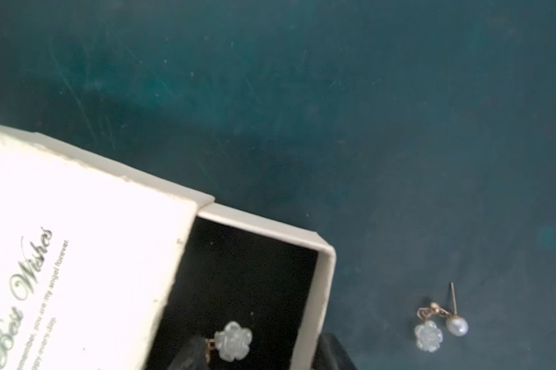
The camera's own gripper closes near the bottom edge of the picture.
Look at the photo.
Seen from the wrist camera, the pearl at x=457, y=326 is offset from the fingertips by 88 millimeters to the right.
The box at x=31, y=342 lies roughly 65 millimeters from the fingertips.
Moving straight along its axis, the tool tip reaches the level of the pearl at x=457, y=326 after 28 millimeters.
